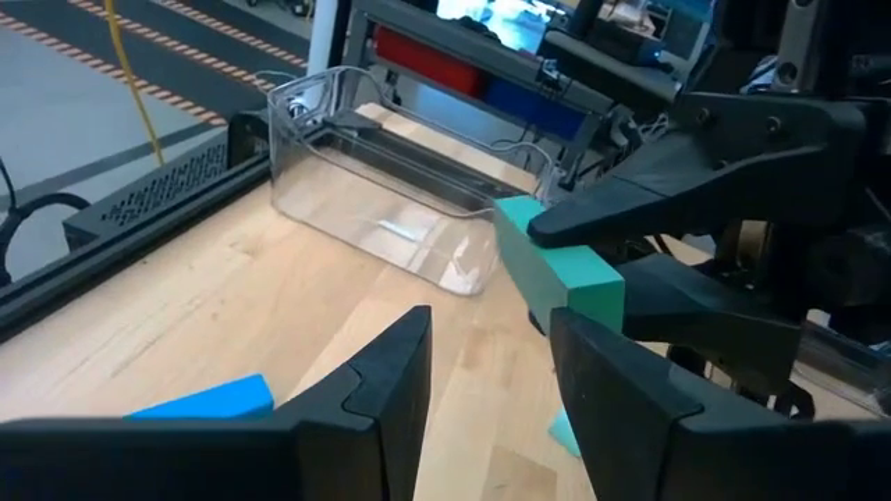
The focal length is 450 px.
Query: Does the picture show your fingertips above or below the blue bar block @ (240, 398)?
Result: above
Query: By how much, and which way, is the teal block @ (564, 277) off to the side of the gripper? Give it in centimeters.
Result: right: 1.8 centimeters
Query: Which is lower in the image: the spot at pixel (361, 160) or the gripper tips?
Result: the gripper tips
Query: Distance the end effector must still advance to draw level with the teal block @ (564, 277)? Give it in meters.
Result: 0.005 meters
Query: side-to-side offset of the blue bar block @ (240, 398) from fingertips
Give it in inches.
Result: left: 5.4 inches
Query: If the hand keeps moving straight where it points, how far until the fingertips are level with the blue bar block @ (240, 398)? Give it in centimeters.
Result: 12.6 centimeters
